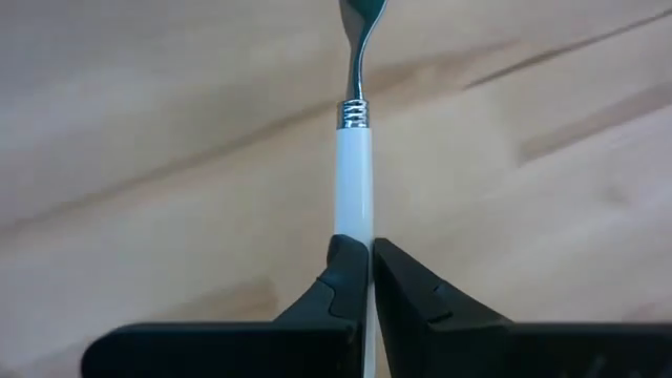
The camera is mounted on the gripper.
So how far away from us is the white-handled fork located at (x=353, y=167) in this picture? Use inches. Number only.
4.2
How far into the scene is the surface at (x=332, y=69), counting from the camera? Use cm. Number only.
15.4
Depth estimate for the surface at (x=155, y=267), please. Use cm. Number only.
14.2
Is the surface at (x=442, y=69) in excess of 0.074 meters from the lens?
Yes
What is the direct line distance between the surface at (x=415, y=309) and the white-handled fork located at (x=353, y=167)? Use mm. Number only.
53
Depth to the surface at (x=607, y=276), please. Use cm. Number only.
16.4
